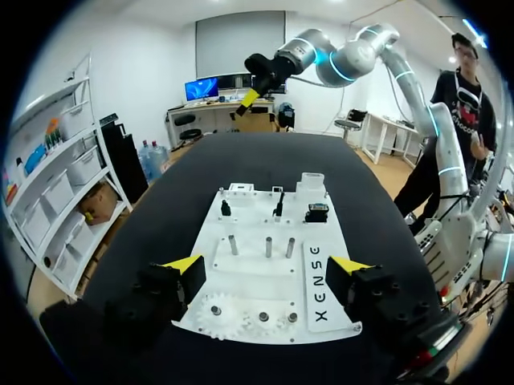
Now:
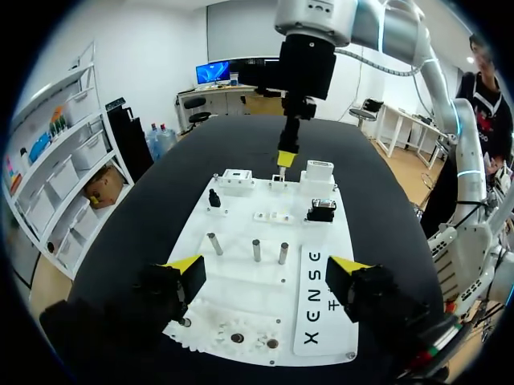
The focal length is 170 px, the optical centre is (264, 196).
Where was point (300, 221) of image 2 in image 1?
[300, 223]
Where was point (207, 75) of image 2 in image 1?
[196, 92]
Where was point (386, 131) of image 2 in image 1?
[372, 139]
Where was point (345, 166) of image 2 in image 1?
[334, 176]
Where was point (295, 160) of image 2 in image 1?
[289, 172]
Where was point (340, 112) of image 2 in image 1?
[325, 124]
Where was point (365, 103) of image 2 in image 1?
[350, 114]
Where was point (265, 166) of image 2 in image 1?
[263, 179]
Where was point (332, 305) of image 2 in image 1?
hidden
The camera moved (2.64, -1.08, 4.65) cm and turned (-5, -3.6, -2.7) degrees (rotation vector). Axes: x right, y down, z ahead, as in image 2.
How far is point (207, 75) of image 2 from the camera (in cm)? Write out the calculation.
Match in image 1: (196, 92)
Lens distortion: too large to triangulate
Estimated depth ≈ 225.5 cm
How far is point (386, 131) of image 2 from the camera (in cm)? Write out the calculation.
Match in image 1: (372, 139)
Lens distortion: too large to triangulate
Estimated depth ≈ 209.1 cm
